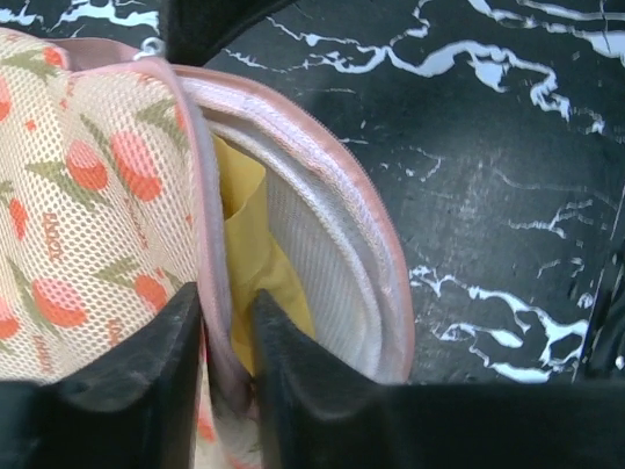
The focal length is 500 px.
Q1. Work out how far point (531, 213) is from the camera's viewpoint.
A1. ~276 mm.

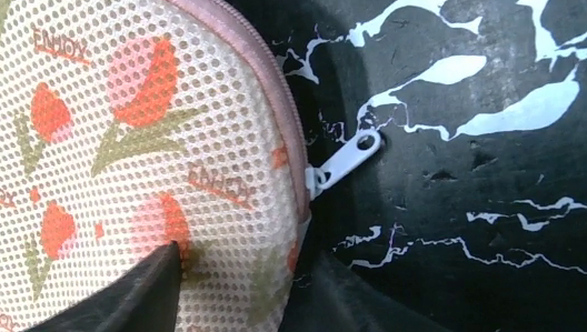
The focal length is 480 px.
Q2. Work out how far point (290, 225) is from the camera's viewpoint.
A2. ~130 mm.

